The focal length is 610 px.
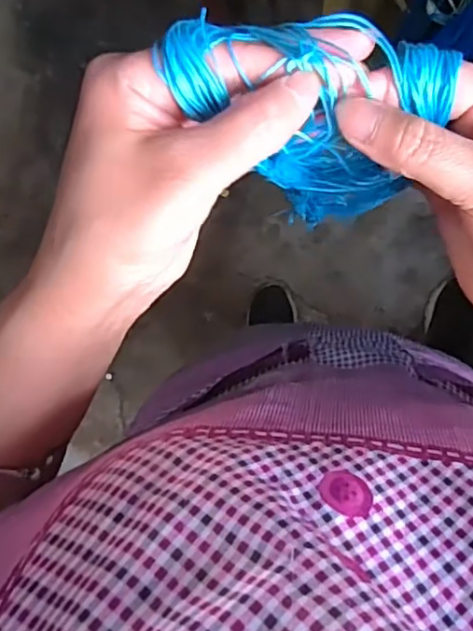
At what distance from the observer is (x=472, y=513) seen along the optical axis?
0.21 meters

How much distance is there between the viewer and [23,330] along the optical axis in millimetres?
241

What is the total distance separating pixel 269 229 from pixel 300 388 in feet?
3.25

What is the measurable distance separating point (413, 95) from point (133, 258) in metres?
0.12

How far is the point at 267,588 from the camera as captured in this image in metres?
0.17

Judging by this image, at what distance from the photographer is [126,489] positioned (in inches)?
8.60

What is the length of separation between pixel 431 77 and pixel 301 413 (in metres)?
0.15

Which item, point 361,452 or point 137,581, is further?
point 361,452

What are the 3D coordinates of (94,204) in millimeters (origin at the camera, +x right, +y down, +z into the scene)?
(-50, -40, 220)

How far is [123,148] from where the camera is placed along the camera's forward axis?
0.703ft

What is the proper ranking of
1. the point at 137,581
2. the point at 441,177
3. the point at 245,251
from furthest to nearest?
1. the point at 245,251
2. the point at 441,177
3. the point at 137,581

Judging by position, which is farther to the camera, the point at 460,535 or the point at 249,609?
the point at 460,535

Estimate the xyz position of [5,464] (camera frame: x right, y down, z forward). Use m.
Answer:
(-0.096, 0.060, 0.284)

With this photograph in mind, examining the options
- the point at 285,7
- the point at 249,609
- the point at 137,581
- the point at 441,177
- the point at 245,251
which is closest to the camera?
the point at 249,609

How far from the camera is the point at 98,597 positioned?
0.615 ft

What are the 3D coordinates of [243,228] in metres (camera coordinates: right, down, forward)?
(0.015, -0.180, 1.227)

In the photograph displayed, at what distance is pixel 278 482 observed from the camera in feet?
0.69

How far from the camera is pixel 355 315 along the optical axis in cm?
127.9

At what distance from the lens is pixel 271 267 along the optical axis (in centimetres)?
128.1

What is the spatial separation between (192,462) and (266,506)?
35mm

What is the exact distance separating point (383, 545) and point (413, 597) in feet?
0.05

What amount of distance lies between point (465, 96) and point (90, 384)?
0.20m
